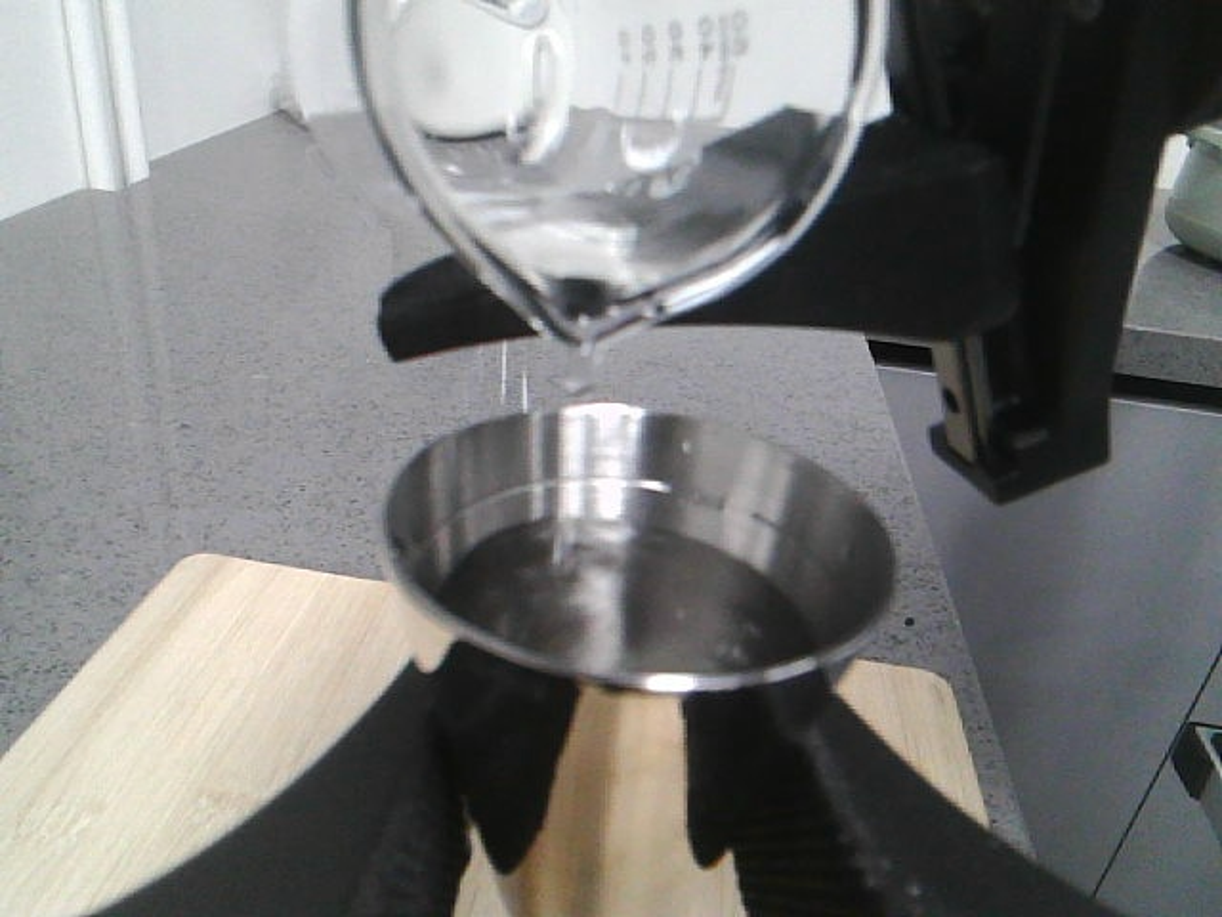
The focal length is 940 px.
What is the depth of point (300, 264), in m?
0.660
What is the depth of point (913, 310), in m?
0.106
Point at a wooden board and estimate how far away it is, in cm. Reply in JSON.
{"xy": [249, 663], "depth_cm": 29.7}
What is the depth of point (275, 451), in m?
0.443
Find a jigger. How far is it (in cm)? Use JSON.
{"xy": [625, 574], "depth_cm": 10.3}
